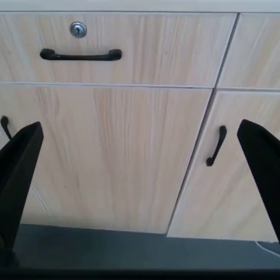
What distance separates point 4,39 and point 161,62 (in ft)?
0.833

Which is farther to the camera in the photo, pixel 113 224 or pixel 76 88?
pixel 113 224

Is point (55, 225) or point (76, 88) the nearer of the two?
point (76, 88)

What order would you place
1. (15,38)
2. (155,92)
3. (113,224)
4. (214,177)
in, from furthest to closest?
1. (113,224)
2. (214,177)
3. (155,92)
4. (15,38)

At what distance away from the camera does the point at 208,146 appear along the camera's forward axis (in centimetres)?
62.8

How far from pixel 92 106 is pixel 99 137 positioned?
103 mm

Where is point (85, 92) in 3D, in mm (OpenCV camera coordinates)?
(-103, -91, 477)

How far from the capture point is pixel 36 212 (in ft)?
3.166

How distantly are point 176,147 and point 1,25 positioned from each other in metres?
0.441

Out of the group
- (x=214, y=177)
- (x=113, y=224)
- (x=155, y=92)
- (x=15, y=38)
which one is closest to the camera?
(x=15, y=38)

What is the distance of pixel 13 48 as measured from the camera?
1.304 ft

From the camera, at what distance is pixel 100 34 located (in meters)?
0.387

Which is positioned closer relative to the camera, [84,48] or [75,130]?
[84,48]

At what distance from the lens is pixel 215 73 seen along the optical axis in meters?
0.458

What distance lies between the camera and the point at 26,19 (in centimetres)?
36.2

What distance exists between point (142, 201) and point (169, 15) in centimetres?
64.9

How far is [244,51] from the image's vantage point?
1.393 feet

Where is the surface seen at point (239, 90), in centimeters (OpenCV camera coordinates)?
(18.7, -9.3, 49.3)

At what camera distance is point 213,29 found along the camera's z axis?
39.1 centimetres

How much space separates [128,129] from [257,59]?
0.927 ft

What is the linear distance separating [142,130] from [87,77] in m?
0.182

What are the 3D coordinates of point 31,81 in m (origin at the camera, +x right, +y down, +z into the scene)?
(-0.197, -0.107, 0.452)

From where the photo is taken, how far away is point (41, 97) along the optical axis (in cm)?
48.5
